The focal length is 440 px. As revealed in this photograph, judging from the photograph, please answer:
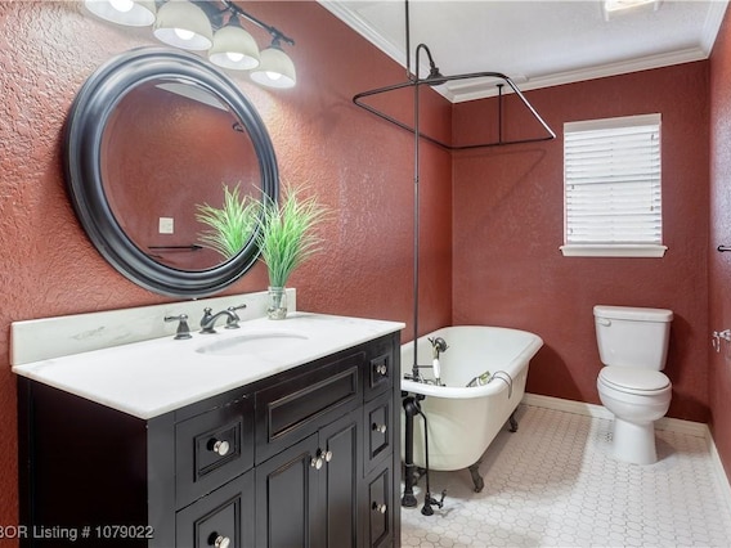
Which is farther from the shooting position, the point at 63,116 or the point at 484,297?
the point at 484,297

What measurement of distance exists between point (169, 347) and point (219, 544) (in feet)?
1.83

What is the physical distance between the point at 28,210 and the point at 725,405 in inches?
120

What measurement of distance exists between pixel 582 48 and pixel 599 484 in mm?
2535

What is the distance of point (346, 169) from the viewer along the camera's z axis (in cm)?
233

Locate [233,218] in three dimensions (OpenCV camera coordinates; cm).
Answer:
(-51, -22, 170)

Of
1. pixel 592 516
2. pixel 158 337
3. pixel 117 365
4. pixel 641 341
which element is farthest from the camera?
pixel 641 341

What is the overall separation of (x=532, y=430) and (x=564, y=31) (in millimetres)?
2477

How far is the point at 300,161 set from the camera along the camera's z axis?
6.66ft

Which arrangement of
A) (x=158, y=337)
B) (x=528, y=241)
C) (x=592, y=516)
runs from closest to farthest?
(x=158, y=337) < (x=592, y=516) < (x=528, y=241)

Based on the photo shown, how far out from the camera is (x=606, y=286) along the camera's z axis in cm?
309

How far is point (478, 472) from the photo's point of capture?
2264 millimetres

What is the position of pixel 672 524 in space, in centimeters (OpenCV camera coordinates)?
(137, 112, 195)

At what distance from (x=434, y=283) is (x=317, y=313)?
57.7 inches

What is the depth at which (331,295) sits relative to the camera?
2.23 metres

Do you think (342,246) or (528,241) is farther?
(528,241)

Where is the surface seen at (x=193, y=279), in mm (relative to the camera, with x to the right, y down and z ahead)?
(-603, 21, 1536)

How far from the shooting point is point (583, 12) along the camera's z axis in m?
2.30

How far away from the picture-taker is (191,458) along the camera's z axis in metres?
0.88

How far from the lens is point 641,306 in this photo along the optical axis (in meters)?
2.98

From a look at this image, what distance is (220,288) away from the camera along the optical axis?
5.40ft

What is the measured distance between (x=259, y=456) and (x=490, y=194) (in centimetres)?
293

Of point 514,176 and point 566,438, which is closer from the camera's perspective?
point 566,438
